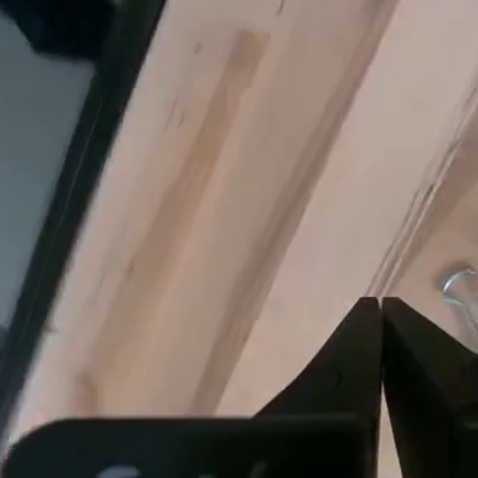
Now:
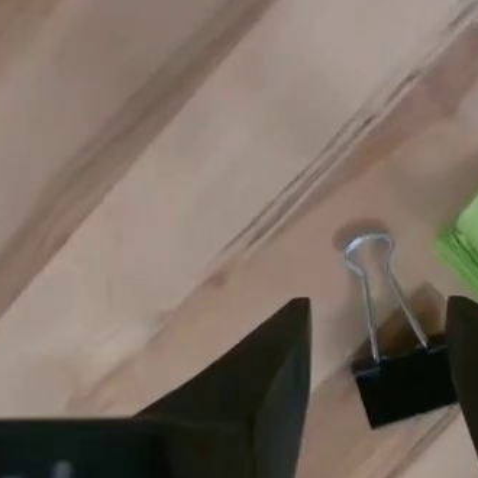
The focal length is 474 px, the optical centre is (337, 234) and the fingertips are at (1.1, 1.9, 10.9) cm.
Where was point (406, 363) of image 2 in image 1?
out of view
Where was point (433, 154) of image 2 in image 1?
out of view
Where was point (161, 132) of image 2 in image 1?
[291, 242]
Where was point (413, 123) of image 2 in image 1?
[464, 181]
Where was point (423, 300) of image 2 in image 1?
out of view
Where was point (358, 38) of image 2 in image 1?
[403, 135]
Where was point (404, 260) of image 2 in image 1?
out of view
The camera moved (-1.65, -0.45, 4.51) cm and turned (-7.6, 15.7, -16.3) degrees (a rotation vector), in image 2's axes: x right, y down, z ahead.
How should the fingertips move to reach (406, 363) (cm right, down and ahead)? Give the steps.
Same point in image 1: out of view, so can't triangulate
Depth by eye ≈ 14.6 cm
Right of the camera = (x - centre x) × depth / focal length = (406 - 337) × 14.6 / 474 = 2.1 cm
Down from the camera = (y - centre y) × depth / focal length = (363 - 234) × 14.6 / 474 = 4.0 cm
From the fingertips = (right, down, depth) - fingertips = (2.1, 4.0, 14.6) - (1.1, 1.9, 10.9) = (1.0, 2.1, 3.7) cm
Would closing now pinch that exact spot? no
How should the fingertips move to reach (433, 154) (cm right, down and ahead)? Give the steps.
Same point in image 1: out of view, so can't triangulate
Depth by eye ≈ 14.1 cm
Right of the camera = (x - centre x) × depth / focal length = (433 - 337) × 14.1 / 474 = 2.9 cm
Down from the camera = (y - centre y) × depth / focal length = (154 - 234) × 14.1 / 474 = -2.4 cm
From the fingertips = (right, down, depth) - fingertips = (2.9, -2.4, 14.1) - (1.1, 1.9, 10.9) = (1.8, -4.3, 3.2) cm
Would closing now pinch that exact spot? no
